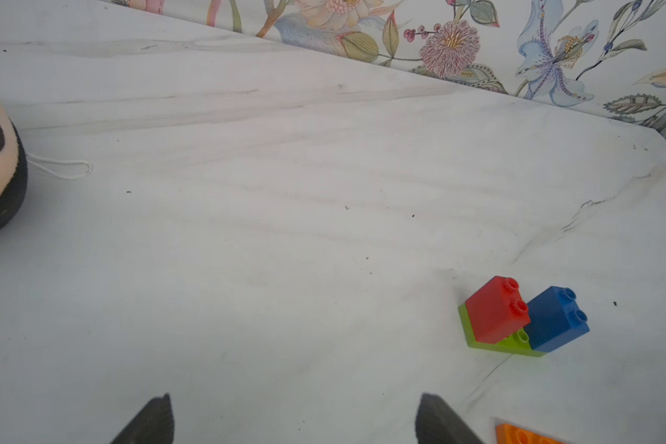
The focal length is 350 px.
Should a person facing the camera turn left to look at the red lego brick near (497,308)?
yes

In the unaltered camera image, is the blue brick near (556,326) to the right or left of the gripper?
right

